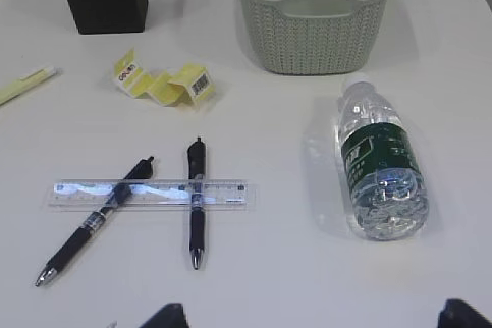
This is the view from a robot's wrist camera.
<question>How far from the tips of my gripper is the basket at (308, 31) in cm? Tell me briefly.</question>
<answer>About 43.1 centimeters from the basket.</answer>
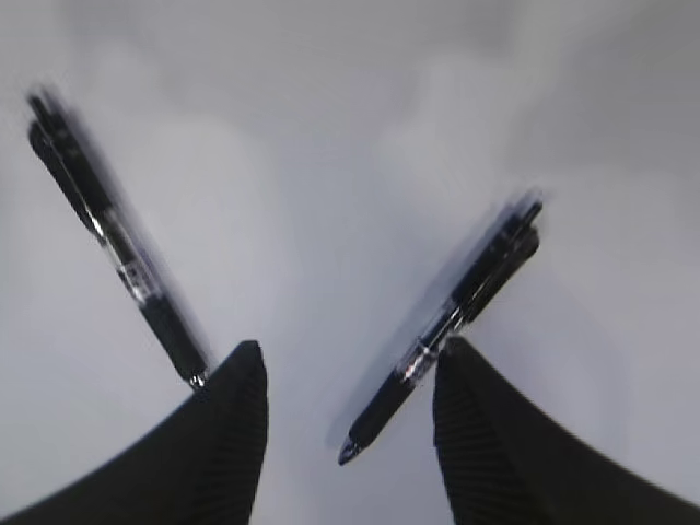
<question>How far from the tips of my gripper is the black pen at (514, 245) in cm? Tell me briefly.</question>
<answer>About 11.0 centimeters from the black pen at (514, 245).</answer>
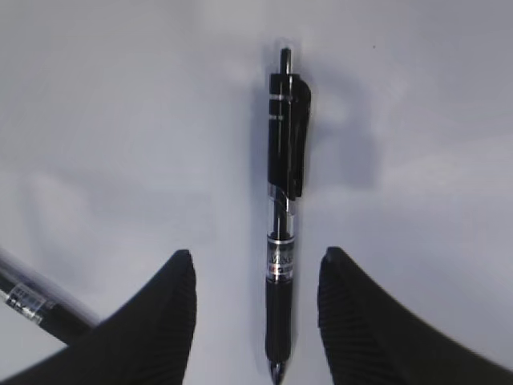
<question>How far from the tips of my gripper is the pen at (22, 294) in cm? Tell me briefly.</question>
<answer>About 12.9 centimeters from the pen at (22, 294).</answer>
